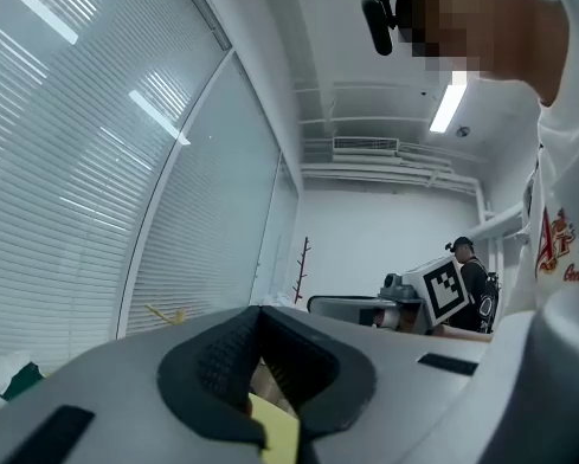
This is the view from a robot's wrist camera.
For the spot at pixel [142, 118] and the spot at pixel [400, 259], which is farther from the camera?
The spot at pixel [400, 259].
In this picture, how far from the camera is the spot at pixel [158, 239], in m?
Approx. 0.57 metres.
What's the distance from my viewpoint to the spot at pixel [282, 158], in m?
Approx. 1.84 metres.
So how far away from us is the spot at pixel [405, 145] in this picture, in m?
Approx. 2.28 metres.
